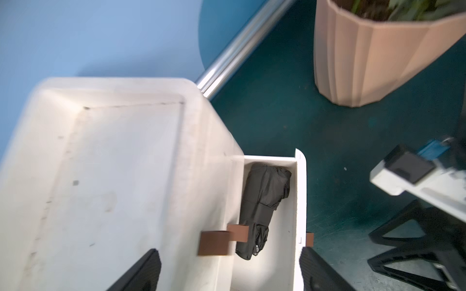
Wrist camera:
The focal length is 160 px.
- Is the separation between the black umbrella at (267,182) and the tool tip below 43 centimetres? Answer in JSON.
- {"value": true}
